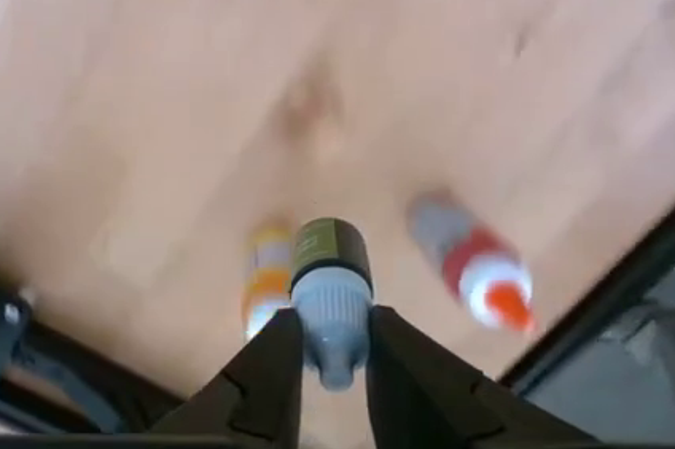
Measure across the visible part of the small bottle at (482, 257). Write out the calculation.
Real span ≈ 3.1 cm
Edges: (450, 288), (501, 240)
Span in pixels = √((501 - 450)² + (288 - 240)²) = 70 px
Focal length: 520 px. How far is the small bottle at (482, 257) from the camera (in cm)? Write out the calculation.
Distance from the camera = focal length · real span / span in pixels = 520 · 3.1 / 70 = 23.0 cm
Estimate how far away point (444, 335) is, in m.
0.34
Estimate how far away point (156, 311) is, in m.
0.33
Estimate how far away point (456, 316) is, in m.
0.34
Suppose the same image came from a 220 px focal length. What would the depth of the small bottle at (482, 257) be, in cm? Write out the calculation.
Distance from the camera = focal length · real span / span in pixels = 220 · 3.1 / 70 = 9.7 cm
